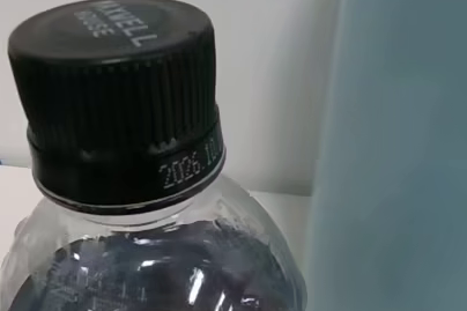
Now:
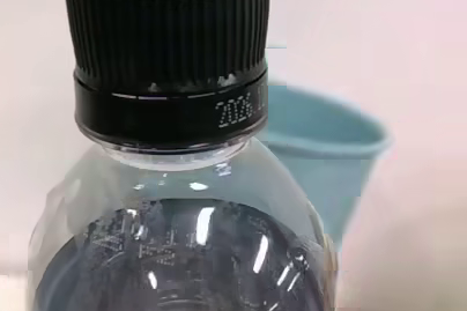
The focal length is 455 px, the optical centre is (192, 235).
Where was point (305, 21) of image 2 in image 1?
out of view
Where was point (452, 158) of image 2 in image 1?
out of view
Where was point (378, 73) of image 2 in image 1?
out of view
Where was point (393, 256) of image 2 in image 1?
out of view
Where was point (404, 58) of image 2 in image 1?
out of view
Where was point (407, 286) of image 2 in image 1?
out of view
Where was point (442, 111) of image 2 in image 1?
out of view
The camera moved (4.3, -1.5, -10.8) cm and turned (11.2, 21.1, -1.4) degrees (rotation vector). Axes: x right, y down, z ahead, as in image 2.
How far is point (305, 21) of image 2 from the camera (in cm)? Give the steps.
Match in image 1: out of view, so can't triangulate
Estimated depth ≈ 33.9 cm
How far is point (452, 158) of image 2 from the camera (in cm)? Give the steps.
Match in image 1: out of view, so can't triangulate
Estimated depth ≈ 40.1 cm
